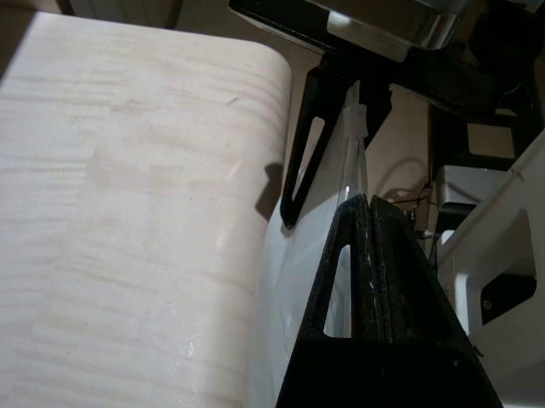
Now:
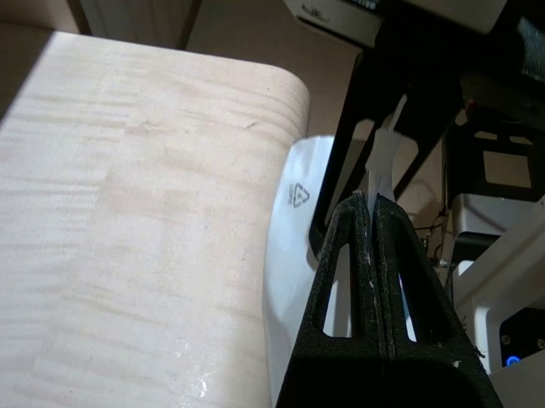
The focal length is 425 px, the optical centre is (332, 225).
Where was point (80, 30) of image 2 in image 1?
[62, 11]
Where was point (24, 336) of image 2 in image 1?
[22, 304]
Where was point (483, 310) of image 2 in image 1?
[463, 276]
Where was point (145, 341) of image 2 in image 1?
[135, 307]
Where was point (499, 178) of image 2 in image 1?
[482, 150]
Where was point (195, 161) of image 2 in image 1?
[179, 137]
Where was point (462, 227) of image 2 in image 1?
[445, 198]
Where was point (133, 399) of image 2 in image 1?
[126, 359]
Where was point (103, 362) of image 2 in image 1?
[96, 326]
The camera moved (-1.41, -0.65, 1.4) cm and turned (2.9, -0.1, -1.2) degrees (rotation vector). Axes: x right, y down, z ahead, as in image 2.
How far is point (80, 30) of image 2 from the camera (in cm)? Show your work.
In image 1: (62, 11)
Lens distortion: small
Corrected for the turn = (62, 11) rotated by (-2.9, 0.1, 1.2) degrees = (74, 32)
Parallax in x = 74 − 80 = -6 px, too small to triangulate
Depth ≈ 33.8 cm
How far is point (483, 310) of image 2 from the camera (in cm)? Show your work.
In image 1: (463, 276)
Lens distortion: small
Corrected for the turn = (463, 276) rotated by (-2.9, 0.1, 1.2) degrees = (463, 301)
Parallax in x = 463 − 483 = -20 px
Pixels from centre = 463 − 332 = 131 px
Depth = (focal length × move right − pixels from centre × move ahead) ÷ parallax = (425 × (-1.41) − 131 × 1.4) ÷ (-20) = (-599.25 − 183.4) ÷ (-20) = -782.65 ÷ (-20) = 39.1 cm
